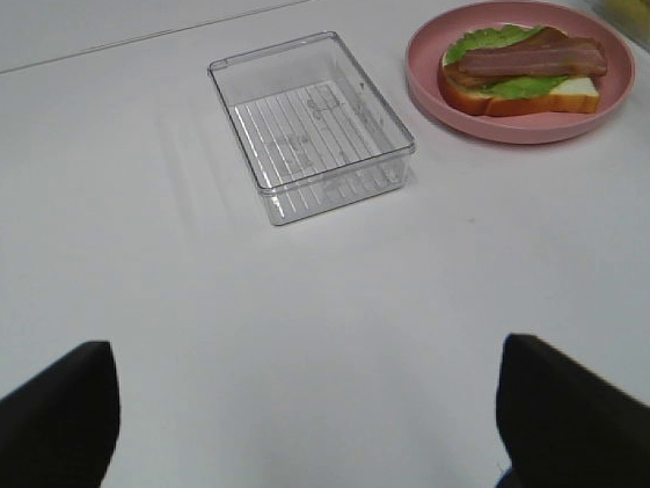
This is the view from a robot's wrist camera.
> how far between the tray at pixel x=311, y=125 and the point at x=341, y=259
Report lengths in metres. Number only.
0.165
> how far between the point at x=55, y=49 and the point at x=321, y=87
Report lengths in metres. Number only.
0.326
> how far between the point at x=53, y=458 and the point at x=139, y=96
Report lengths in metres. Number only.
0.555
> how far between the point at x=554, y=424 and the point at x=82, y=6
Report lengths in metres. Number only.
0.783
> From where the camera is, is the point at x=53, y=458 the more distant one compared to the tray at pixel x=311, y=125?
no
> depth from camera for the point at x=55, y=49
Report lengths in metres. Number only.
0.658
